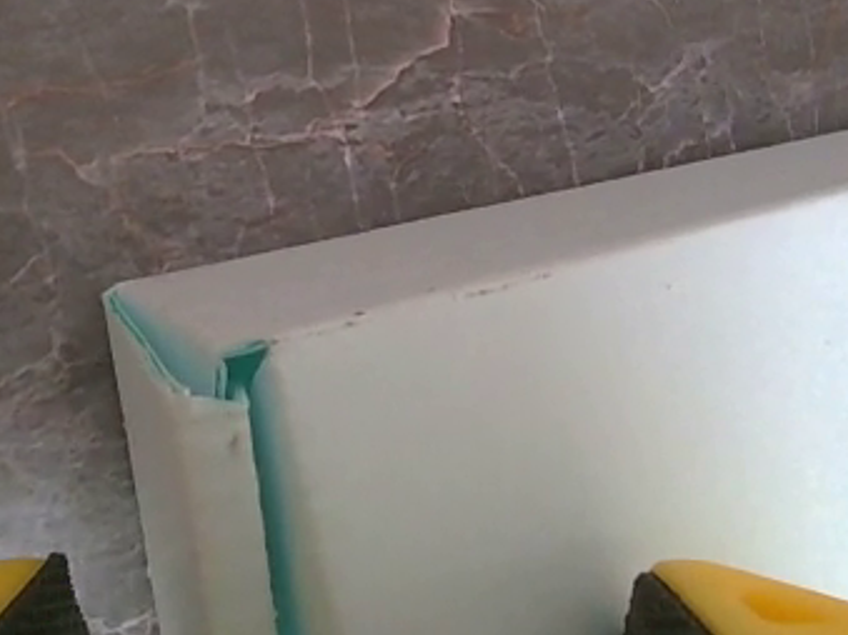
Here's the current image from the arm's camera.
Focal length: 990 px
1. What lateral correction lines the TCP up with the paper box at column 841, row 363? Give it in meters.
0.056 m right.
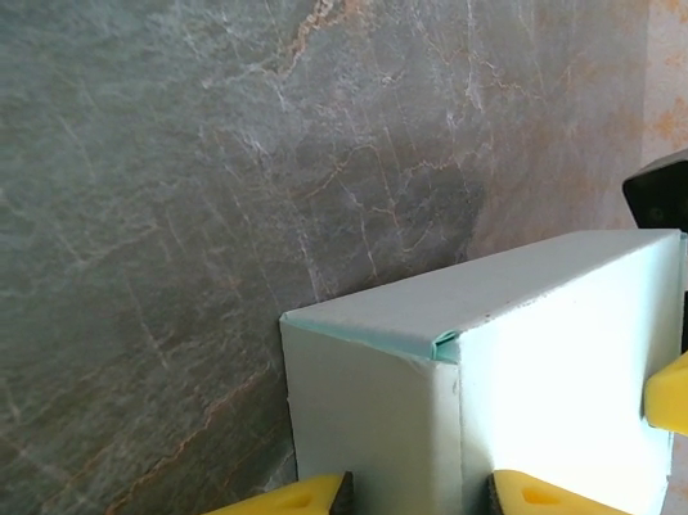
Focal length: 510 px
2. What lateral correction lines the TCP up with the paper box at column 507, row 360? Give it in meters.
0.017 m right.
